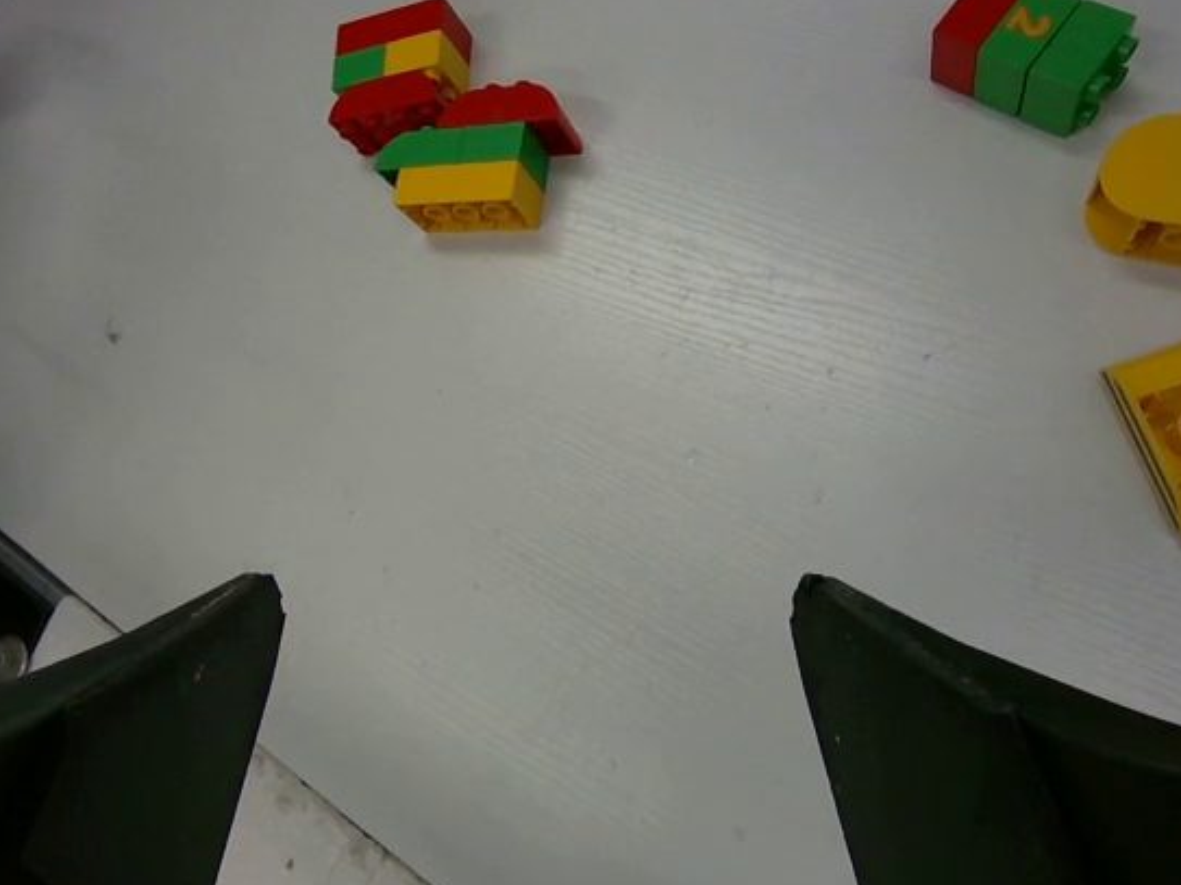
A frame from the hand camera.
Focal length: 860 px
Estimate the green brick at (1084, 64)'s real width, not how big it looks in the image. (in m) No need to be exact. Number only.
0.03
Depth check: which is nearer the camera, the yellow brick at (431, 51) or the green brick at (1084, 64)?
green brick
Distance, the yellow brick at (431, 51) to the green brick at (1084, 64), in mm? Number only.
277
